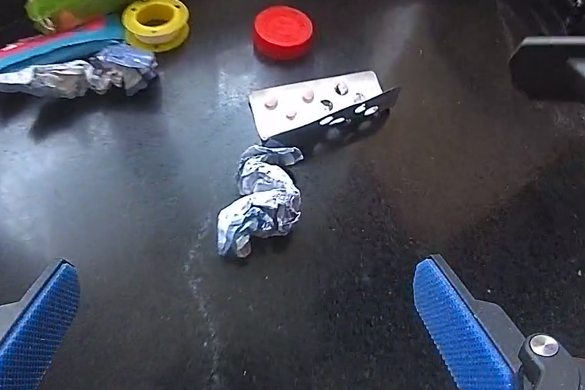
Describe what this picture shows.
A gripper with blue-padded fingers is over a dark surface holding a crumpled wrapper, a bent pill blister, a round red object, a yellow spool and some colourful packaging.
Given the black counter located at [106, 314] and the silver pill blister located at [319, 112], return the one closer to the camera.
The black counter
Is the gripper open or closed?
It is open
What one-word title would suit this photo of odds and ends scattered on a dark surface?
Clutter
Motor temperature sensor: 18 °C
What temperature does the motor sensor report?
18 °C
